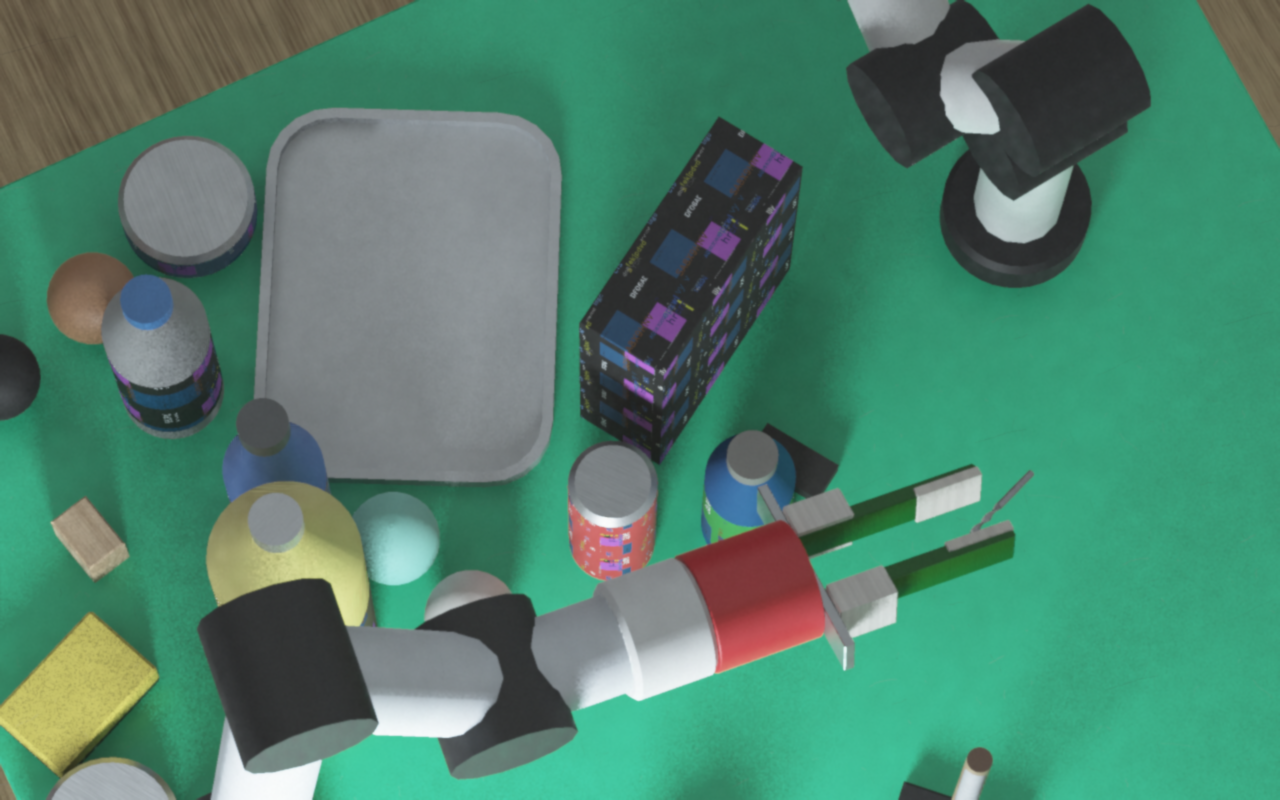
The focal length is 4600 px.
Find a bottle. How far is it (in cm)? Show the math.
Pixel: (163, 357)
Opposite edges: (112, 370), (212, 342)
Size in pixels = √((212 − 112)² + (370 − 342)²) = 104 px
Real size ≈ 6.2 cm
Distance from the camera = focal length × real size / size in pixels = 4600 × 6.2 / 104 = 274.2 cm
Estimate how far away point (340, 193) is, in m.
2.897
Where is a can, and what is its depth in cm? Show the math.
Pixel: (187, 207)
Opposite edges: (168, 139), (207, 275)
Size in pixels = √((207 − 168)² + (275 − 139)²) = 141 px
Real size ≈ 8.9 cm
Distance from the camera = focal length × real size / size in pixels = 4600 × 8.9 / 141 = 290.4 cm
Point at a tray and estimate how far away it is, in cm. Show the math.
Pixel: (412, 293)
Opposite edges: (401, 484), (414, 110)
Size in pixels = √((414 − 401)² + (484 − 110)²) = 374 px
Real size ≈ 24.4 cm
Distance from the camera = focal length × real size / size in pixels = 4600 × 24.4 / 374 = 300.1 cm
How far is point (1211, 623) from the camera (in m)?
2.825
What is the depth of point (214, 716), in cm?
280.2
